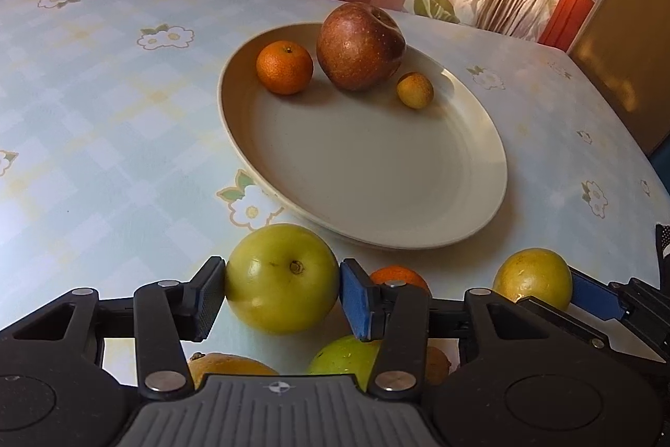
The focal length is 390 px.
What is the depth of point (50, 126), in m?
0.217
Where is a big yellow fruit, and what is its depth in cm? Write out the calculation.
Location: (283, 278)
Endpoints: (281, 224), (281, 333)
Size in pixels = 333 − 224 = 109 px
Physical size ≈ 4.0 cm
Distance = focal length × physical size ÷ size in pixels = 390 × 4.0 ÷ 109 = 14.3 cm
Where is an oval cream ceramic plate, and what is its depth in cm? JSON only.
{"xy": [382, 172], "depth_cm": 23.7}
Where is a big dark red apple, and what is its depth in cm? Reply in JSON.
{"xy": [361, 45], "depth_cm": 24.2}
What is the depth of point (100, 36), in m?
0.279
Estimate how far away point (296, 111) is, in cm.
25.5
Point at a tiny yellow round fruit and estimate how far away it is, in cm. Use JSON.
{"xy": [533, 271], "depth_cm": 16.4}
